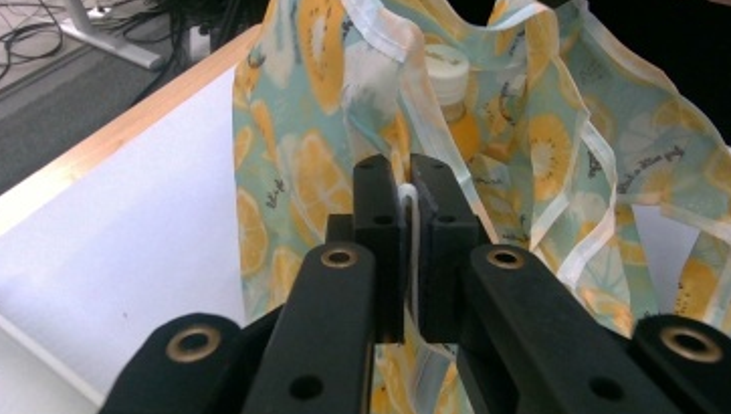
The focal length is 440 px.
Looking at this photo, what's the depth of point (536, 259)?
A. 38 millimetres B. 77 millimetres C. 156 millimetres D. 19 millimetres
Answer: B. 77 millimetres
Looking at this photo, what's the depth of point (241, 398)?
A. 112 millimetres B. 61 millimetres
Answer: B. 61 millimetres
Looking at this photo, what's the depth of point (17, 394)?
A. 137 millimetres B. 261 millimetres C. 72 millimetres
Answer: B. 261 millimetres
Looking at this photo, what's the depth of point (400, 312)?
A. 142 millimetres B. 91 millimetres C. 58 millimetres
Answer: B. 91 millimetres
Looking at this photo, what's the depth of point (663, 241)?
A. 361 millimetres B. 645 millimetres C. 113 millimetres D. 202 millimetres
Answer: A. 361 millimetres
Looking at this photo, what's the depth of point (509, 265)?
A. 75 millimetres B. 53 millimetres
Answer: A. 75 millimetres
